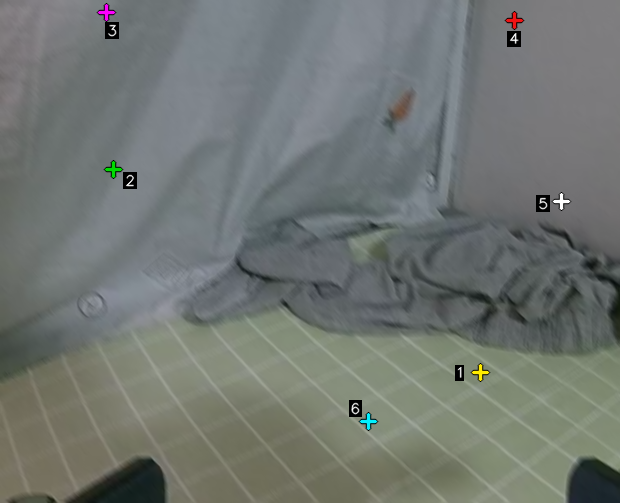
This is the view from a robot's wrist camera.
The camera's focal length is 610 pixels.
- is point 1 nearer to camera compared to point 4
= Yes.
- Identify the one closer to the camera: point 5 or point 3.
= point 3
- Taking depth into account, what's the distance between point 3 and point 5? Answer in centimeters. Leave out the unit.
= 58.4
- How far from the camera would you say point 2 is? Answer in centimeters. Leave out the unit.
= 55.6
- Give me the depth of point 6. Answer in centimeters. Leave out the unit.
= 48.4
